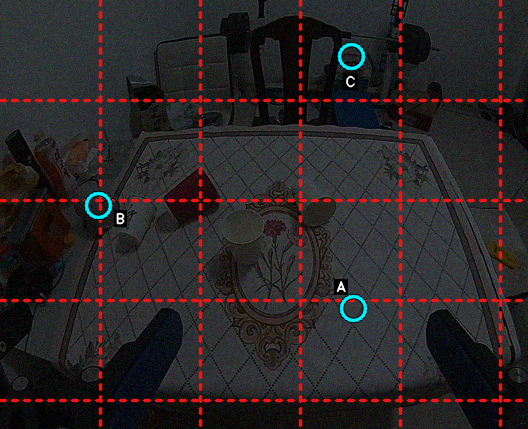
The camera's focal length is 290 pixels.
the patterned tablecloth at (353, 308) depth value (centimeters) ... 49
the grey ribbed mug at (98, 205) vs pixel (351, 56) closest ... grey ribbed mug at (98, 205)
